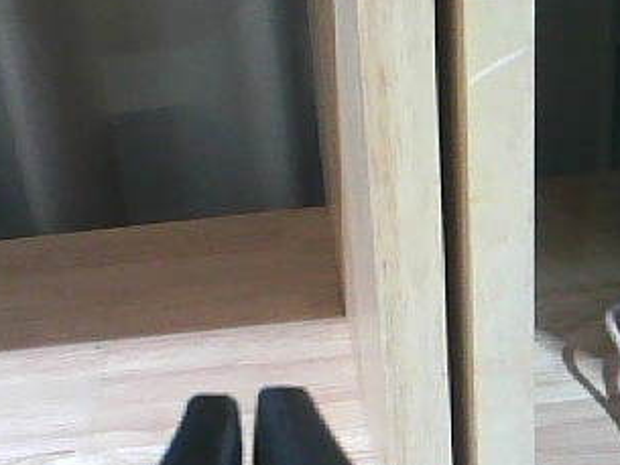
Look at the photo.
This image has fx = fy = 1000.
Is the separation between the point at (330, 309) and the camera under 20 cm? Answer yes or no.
No
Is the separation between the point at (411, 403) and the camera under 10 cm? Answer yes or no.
No
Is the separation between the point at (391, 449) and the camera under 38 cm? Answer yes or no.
Yes
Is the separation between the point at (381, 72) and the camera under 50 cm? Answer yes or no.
Yes
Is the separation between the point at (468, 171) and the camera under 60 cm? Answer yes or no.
Yes
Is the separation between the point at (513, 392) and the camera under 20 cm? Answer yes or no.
No
